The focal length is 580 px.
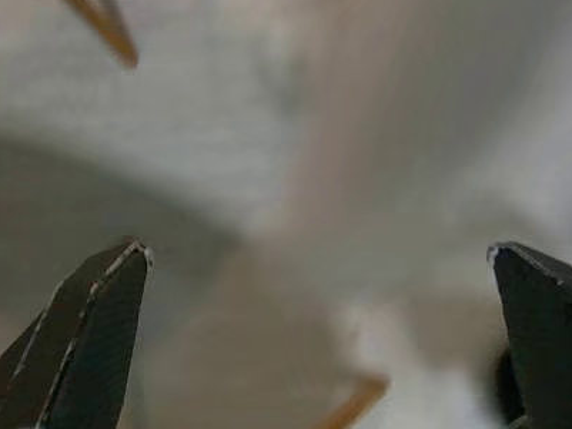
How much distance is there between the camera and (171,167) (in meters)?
0.777

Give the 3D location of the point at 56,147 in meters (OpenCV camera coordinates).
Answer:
(-0.322, -0.094, 0.811)

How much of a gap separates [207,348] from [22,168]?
0.367m

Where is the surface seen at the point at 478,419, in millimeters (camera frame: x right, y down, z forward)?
(196, 209, 601)

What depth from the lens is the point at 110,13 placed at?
789 millimetres

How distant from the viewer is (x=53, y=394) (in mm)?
71

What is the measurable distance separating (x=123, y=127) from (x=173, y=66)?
0.354 feet

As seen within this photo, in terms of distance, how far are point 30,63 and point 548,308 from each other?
0.868m

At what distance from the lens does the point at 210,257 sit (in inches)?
30.69

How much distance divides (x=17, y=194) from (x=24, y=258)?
9.2 cm

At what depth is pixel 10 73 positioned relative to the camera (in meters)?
0.832

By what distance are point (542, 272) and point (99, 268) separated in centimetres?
7.2

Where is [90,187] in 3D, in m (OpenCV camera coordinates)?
(-0.269, -0.038, 0.801)

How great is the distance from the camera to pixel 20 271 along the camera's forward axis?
822mm

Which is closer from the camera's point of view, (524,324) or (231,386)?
(524,324)

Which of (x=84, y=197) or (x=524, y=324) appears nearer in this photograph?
(x=524, y=324)

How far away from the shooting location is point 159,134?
777 millimetres

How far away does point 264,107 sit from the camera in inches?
28.76

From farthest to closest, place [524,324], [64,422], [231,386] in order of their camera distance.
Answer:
1. [231,386]
2. [524,324]
3. [64,422]

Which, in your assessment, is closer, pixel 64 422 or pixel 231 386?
pixel 64 422

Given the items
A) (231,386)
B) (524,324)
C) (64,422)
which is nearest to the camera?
(64,422)

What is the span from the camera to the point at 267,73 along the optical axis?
0.730m

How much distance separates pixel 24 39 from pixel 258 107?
0.373 metres
